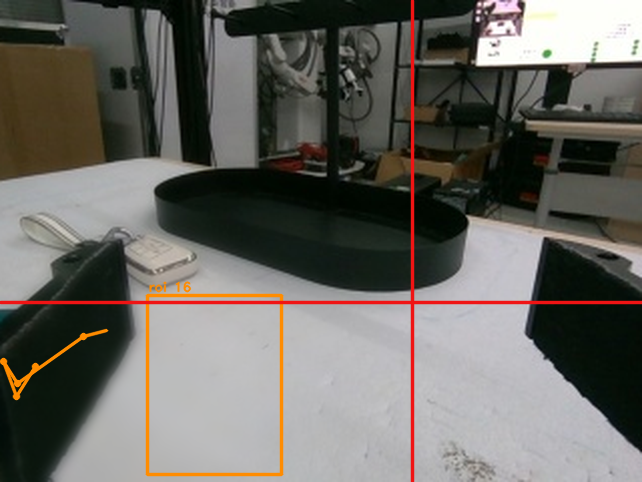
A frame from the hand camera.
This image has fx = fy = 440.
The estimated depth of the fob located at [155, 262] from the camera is twenty-nine centimetres.
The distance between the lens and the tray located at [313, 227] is forty centimetres.
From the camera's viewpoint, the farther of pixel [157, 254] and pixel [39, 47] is pixel [39, 47].
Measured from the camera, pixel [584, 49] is one hundred forty-nine centimetres away.
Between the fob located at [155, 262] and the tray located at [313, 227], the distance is sixteen centimetres.
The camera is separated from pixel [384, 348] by twenty-three centimetres.
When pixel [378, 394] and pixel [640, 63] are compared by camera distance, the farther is pixel [640, 63].
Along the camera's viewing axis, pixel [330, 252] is twenty-eight centimetres out.
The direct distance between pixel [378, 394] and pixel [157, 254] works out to eighteen centimetres.
